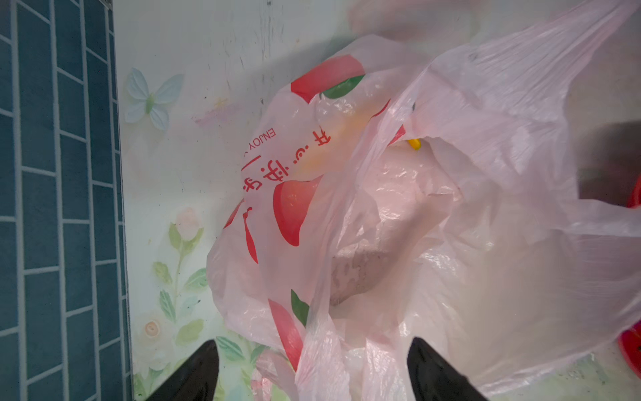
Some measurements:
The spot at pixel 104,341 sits fifteen inches from the camera.
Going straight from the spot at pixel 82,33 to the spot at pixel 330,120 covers twenty inches.
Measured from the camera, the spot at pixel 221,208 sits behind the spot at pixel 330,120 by six inches.
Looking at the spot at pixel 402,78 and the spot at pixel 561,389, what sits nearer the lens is the spot at pixel 402,78.
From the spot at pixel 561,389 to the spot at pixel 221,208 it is nineteen inches.
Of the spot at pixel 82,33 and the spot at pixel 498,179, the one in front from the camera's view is the spot at pixel 498,179.
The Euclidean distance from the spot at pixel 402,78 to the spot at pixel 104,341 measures twenty-one inches.
